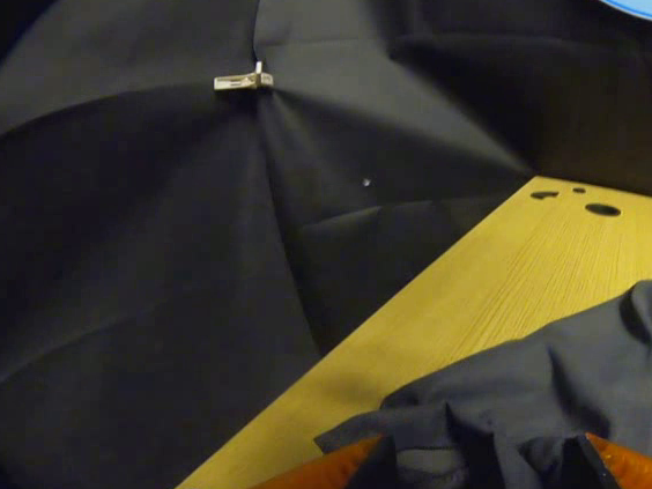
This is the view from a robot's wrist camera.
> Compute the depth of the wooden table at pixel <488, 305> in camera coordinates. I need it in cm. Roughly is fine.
26 cm
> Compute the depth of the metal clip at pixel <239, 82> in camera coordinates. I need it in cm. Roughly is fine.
55 cm
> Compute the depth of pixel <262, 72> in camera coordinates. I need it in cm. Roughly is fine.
58 cm
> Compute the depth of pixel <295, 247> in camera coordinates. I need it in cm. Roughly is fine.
68 cm
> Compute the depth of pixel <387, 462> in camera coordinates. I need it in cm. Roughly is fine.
12 cm
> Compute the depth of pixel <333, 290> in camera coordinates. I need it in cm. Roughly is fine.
70 cm
